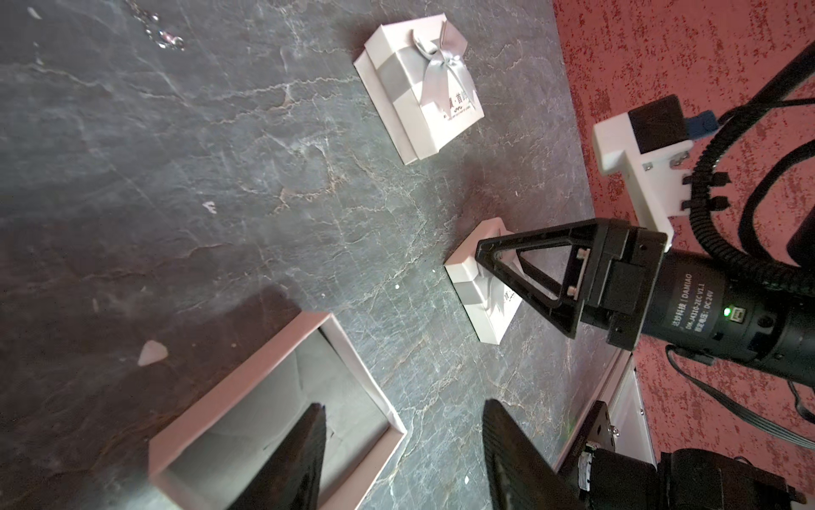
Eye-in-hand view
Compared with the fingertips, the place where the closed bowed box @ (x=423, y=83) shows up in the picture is higher.
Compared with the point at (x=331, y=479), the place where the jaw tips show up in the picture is higher.
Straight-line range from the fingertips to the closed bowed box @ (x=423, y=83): 17.4 cm.
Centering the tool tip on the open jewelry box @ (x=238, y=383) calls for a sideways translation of 6.7 cm to the left.
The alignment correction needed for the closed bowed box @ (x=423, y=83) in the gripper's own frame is 1.2 cm to the right and 9.5 cm up.
